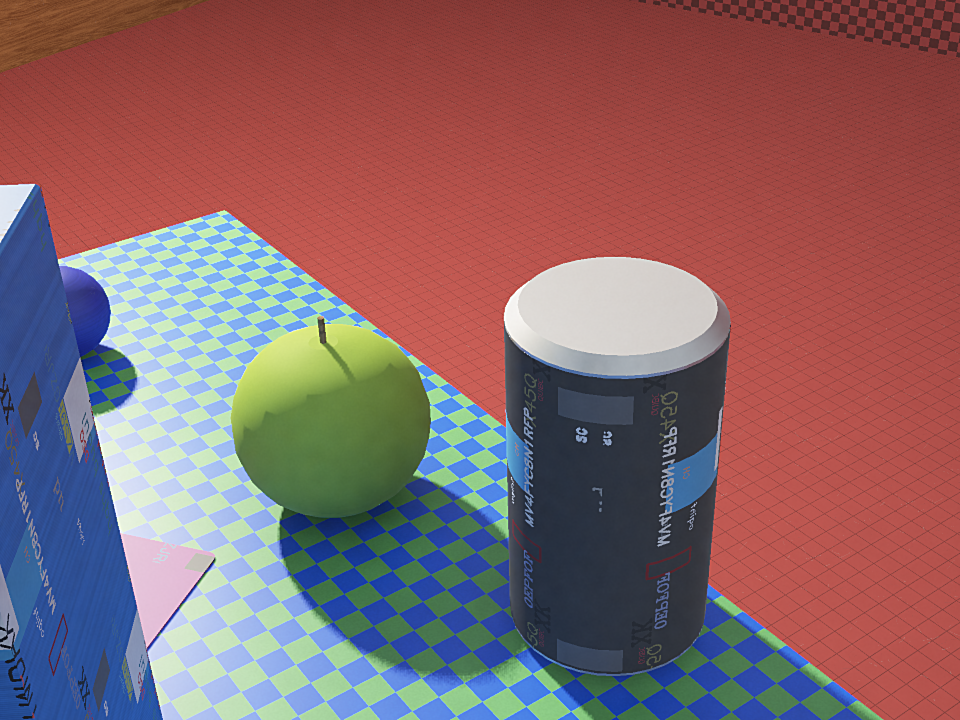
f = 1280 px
Prompt: need width of the can
Response: It measures about 0.06 m.

Prompt: In the real world, how long is the can?
Response: Probably 0.13 m.

